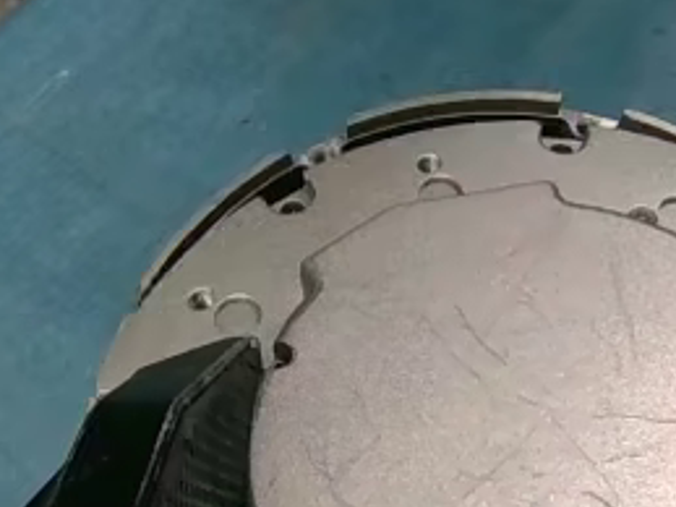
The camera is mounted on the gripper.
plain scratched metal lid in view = Yes
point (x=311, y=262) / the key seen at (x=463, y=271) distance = Key not found
